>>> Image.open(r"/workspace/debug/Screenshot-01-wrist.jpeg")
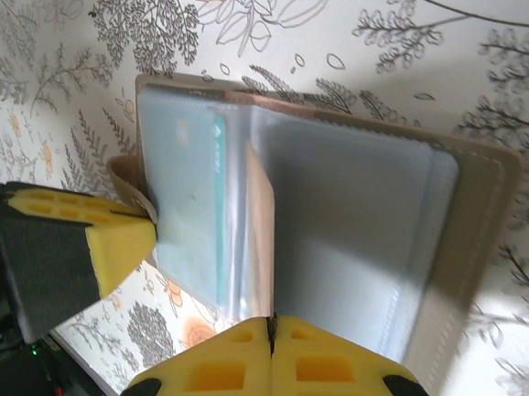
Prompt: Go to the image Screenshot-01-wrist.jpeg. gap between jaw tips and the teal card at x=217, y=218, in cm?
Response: 6.5

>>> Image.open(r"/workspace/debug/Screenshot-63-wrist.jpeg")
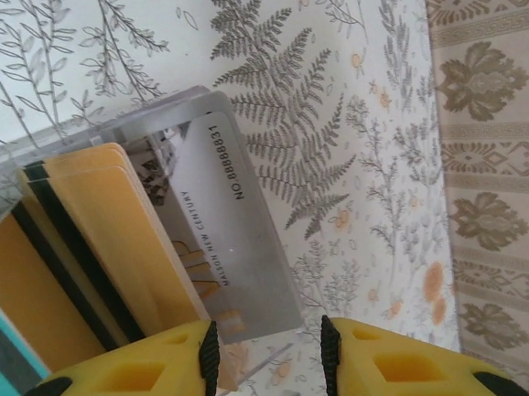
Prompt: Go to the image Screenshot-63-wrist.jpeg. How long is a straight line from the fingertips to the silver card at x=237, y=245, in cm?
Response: 3.6

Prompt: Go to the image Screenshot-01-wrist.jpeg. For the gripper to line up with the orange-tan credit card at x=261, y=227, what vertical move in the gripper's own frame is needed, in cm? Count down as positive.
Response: -1.0

